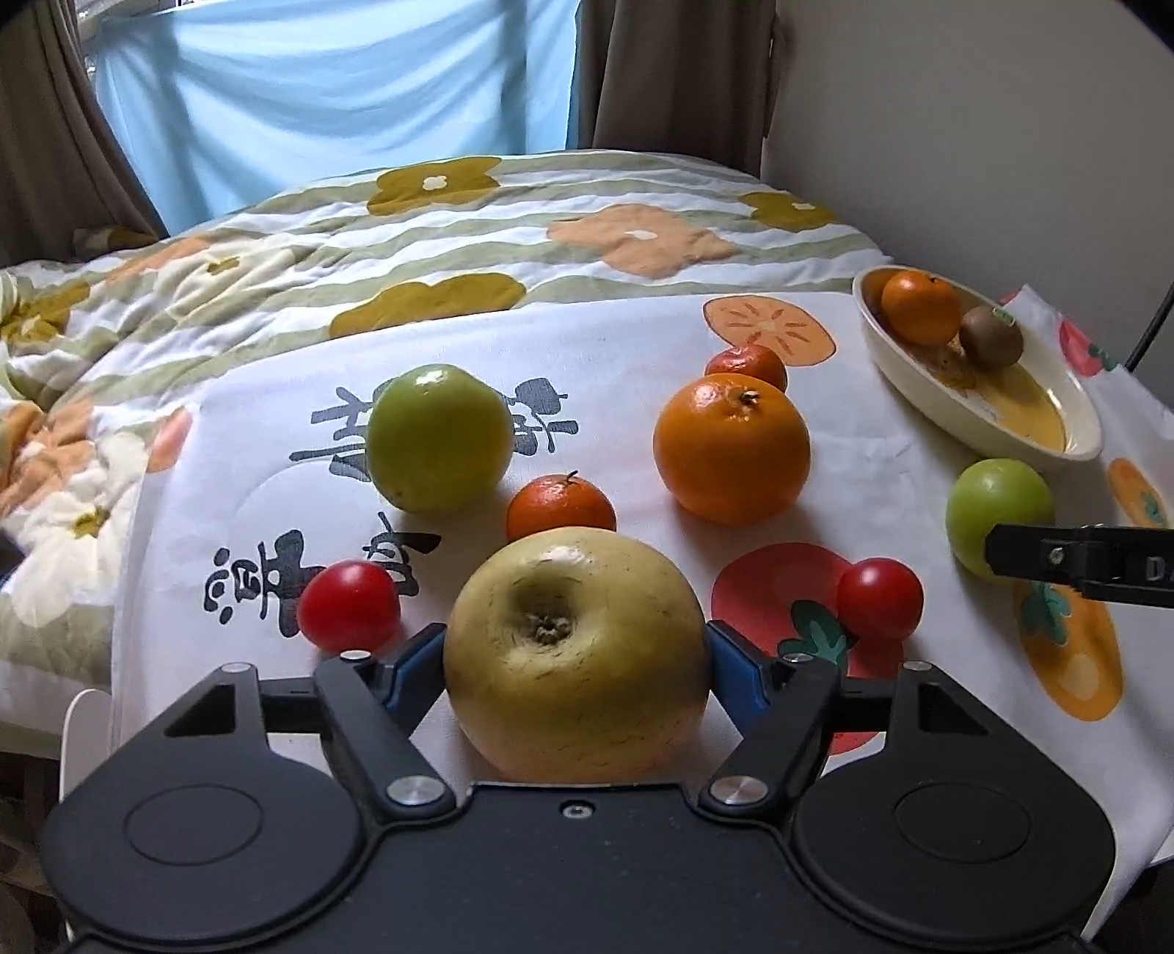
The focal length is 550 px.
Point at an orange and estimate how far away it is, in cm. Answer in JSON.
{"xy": [731, 445], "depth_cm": 18.3}
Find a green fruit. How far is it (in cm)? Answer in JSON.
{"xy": [438, 428], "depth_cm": 18.1}
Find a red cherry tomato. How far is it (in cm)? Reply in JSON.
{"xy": [348, 607], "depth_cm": 15.9}
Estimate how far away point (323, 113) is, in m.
1.029
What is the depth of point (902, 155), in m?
0.831
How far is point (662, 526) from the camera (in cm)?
21.0
